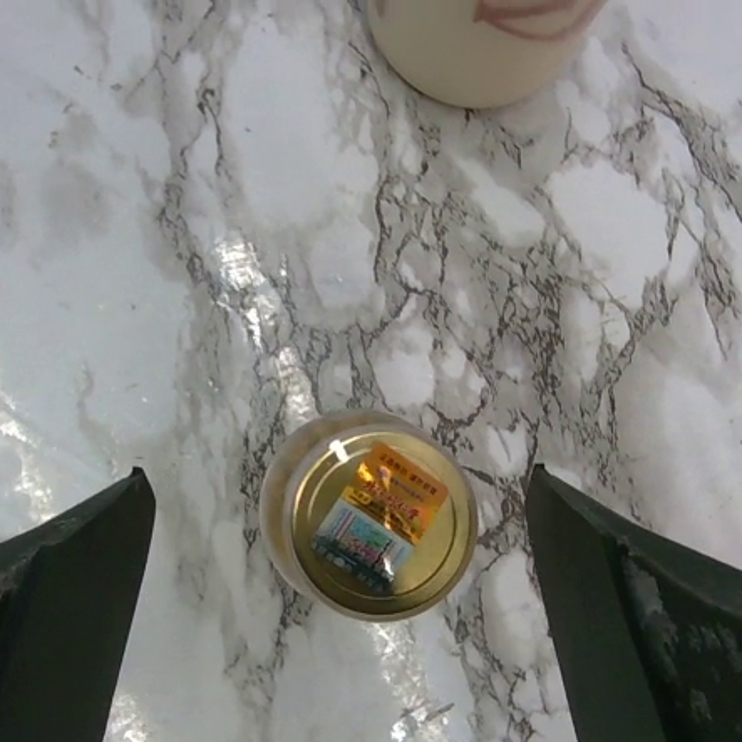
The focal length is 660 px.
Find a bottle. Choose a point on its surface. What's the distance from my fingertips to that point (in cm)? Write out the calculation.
Where the fingertips would meet: at (337, 492), depth ≈ 14.9 cm
Bottle: at (473, 54), depth ≈ 20.4 cm
Ahead = object depth - fingertip depth = 20.4 - 14.9 = 5.5 cm
Right of the fingertips ≈ 4.0 cm
Down from the fingertips ≈ -13.0 cm
Straight-line distance = sqrt(ahead^2 + right^2 + down^2) = sqrt(5.5^2 + 4.0^2 + (-13.0)^2) = 14.7 cm
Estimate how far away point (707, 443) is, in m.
0.24
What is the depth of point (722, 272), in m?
0.25
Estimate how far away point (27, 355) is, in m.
0.21
